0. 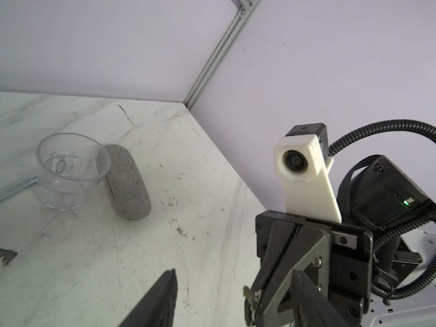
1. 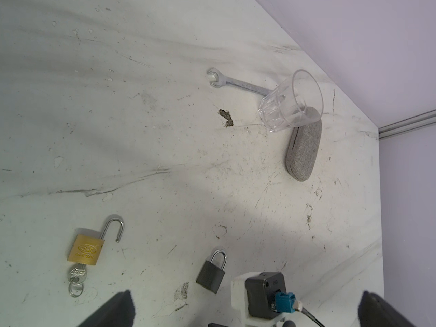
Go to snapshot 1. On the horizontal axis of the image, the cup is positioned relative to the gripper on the right.
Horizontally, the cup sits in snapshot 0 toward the left.
